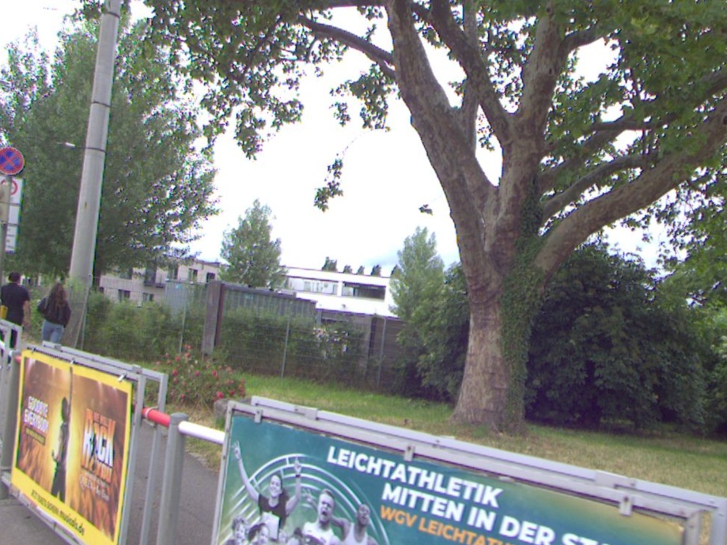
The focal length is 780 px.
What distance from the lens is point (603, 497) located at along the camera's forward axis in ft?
23.9

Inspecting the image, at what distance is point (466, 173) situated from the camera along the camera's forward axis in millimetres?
11504

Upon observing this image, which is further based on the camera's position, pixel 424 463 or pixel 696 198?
pixel 696 198

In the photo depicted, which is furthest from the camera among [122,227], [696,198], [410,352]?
[122,227]

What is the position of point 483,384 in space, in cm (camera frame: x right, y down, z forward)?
(171, 153, 1092)

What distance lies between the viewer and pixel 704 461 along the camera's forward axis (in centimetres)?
1303

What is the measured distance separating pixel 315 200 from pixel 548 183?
6894 mm

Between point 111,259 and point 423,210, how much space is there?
20.9 m

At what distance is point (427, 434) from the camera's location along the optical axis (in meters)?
10.2

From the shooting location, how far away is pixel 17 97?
1165 inches

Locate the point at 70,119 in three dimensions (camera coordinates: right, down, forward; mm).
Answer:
(-9502, -4745, 26721)

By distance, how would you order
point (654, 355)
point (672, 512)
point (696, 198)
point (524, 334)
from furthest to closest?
point (696, 198) → point (654, 355) → point (524, 334) → point (672, 512)

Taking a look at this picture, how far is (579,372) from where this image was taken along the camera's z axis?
16.1 m

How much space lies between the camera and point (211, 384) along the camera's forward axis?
35.1 feet

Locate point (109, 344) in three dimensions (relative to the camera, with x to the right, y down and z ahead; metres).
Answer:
(-6.02, 1.68, 19.04)

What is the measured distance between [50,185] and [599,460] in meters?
22.4

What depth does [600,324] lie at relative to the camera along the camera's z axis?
1614 cm

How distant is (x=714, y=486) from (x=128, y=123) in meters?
27.9

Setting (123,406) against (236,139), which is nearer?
(123,406)

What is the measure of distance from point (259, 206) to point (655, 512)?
58.2m

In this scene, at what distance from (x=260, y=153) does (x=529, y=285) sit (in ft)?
31.4

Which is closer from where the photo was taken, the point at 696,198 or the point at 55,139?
the point at 696,198

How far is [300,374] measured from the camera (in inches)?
790
